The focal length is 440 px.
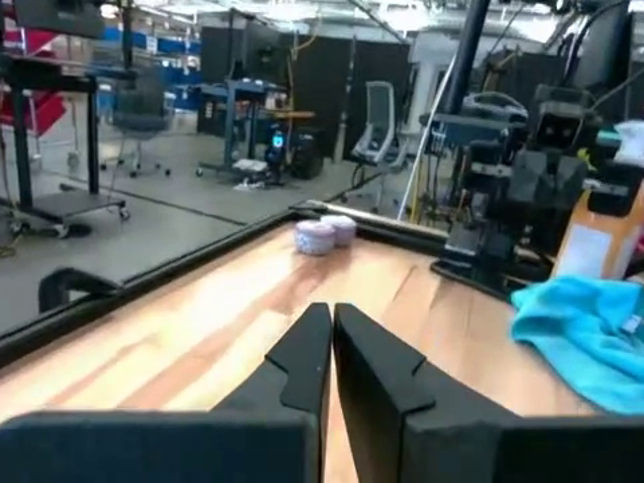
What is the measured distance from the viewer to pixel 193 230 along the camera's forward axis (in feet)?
9.610

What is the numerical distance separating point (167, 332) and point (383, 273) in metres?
0.344

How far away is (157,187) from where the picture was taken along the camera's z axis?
3.786 m

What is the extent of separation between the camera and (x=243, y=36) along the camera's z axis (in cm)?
420.6

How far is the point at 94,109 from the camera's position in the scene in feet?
9.114

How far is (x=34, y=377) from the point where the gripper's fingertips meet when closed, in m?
0.330

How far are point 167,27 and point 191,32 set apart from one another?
247 mm

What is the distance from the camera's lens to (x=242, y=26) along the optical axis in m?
4.261

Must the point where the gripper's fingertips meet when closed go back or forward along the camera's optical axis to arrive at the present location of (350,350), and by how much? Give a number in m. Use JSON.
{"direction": "back", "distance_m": 0.026}

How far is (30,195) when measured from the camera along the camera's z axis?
2.498m

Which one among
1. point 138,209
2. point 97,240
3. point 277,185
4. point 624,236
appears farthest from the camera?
point 277,185

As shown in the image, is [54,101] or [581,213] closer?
[581,213]

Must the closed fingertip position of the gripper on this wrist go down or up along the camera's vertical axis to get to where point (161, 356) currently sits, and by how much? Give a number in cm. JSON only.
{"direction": "down", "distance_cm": 8.4}

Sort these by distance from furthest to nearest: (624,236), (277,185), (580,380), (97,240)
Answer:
(277,185)
(97,240)
(624,236)
(580,380)

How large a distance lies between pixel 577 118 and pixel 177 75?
4.781m

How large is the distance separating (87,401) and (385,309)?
0.346 metres

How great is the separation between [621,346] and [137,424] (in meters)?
0.591

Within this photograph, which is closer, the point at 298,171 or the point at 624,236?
the point at 624,236

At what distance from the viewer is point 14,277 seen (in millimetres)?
1924

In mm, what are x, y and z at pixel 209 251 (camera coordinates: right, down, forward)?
(-158, 14, 599)

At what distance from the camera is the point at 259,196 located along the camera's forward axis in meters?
3.980

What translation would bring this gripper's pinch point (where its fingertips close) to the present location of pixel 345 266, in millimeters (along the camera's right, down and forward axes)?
(32, 17, 549)

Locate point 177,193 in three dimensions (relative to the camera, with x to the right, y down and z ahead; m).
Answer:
(-1.253, -0.412, 3.687)

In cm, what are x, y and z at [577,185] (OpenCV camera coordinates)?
(29.4, -6.4, 52.1)

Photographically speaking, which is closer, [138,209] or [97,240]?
[97,240]

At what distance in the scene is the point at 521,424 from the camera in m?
0.036

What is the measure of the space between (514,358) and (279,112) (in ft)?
14.130
